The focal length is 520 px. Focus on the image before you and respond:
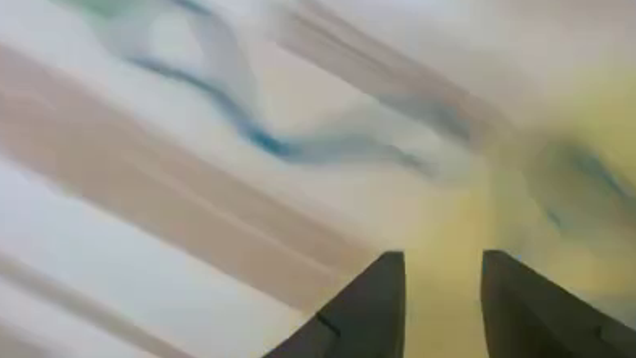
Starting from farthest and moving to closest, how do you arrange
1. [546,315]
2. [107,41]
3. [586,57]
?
[107,41]
[586,57]
[546,315]

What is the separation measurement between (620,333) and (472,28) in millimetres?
161

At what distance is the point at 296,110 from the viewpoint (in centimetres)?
21.3

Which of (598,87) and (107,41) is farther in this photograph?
(107,41)

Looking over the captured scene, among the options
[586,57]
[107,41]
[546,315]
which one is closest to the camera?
[546,315]

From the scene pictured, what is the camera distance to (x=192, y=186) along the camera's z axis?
0.724 ft

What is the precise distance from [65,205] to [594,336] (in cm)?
21.3

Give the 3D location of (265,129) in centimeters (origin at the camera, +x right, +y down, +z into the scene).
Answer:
(-2.0, -2.0, 21.5)

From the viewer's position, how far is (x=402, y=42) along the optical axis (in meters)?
0.206

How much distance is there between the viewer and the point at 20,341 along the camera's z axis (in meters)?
0.234

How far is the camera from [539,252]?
20.4cm

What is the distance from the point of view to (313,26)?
0.210m

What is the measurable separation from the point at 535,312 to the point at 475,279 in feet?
0.463

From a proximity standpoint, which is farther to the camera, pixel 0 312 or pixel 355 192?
pixel 0 312

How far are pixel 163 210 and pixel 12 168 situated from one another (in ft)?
0.205

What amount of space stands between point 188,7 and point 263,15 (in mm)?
30

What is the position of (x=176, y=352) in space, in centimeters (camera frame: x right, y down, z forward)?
(-5.7, 7.2, 22.6)

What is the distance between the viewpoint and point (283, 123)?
0.214m

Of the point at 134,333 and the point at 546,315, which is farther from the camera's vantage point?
the point at 134,333

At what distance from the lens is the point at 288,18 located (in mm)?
211

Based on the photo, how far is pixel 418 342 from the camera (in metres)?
0.213

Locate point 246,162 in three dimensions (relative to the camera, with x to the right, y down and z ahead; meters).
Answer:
(-0.028, -0.007, 0.217)
